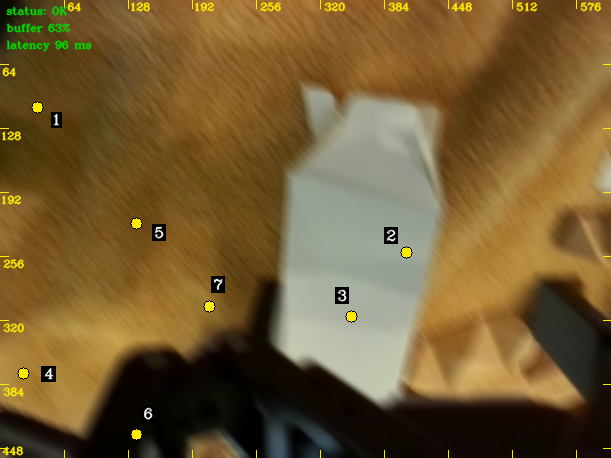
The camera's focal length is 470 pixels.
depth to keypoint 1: 180 millimetres
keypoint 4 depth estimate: 275 millimetres
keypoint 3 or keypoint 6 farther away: keypoint 3
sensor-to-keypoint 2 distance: 154 millimetres
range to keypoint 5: 209 millimetres
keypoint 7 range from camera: 238 millimetres
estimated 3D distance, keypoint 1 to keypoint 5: 59 millimetres
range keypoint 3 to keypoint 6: 97 millimetres
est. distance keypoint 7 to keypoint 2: 121 millimetres
